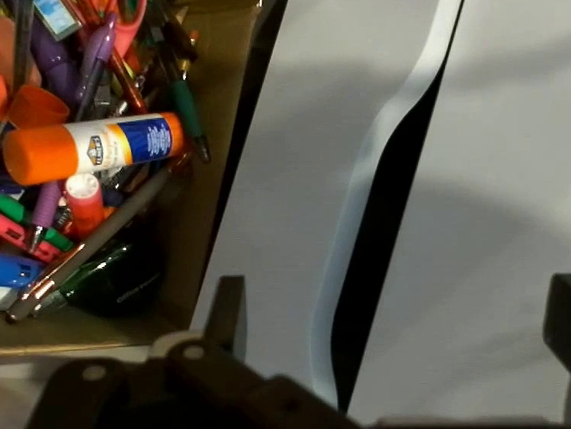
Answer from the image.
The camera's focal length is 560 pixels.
**What is the distance between the camera and the point at (4, 167) in centimeters? Number only.**
29.5

**What is the distance between the camera and the point at (18, 74) in centimeters? Number only.**
30.1

**What is the distance between the camera and the glue stick at (96, 148) in centimeters? Number only.**
29.2

**What is the distance between the camera and the point at (412, 385) in centimeters? Number only.**
22.5

**What is the distance between the camera and the point at (63, 427) in centimeters? Number only.**
9.2

**What is the distance between the camera and the point at (70, 118) in centimeters? Number only.**
31.3

**What's the camera's distance to the point at (533, 69) in centimeters? Number only.**
22.8

